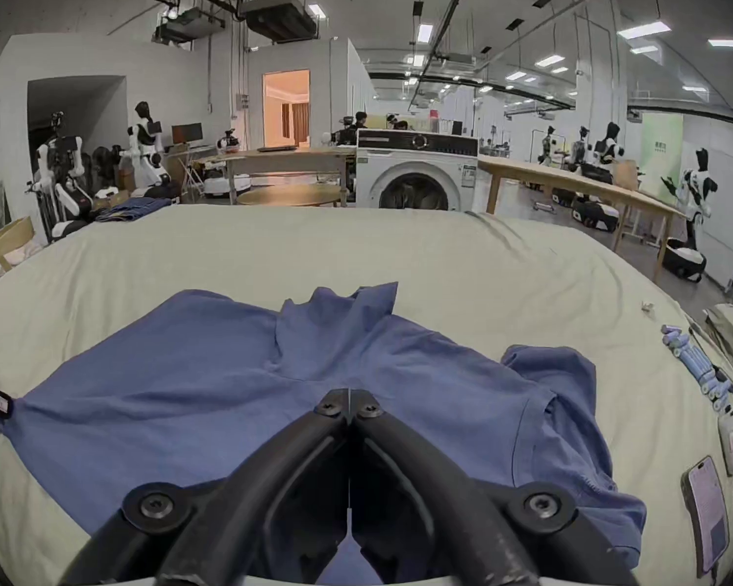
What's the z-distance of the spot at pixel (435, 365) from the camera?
~30.1 centimeters

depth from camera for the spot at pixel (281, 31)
~357.6 centimeters

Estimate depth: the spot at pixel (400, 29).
~535.8 centimeters

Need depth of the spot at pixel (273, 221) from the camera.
~75.9 centimeters

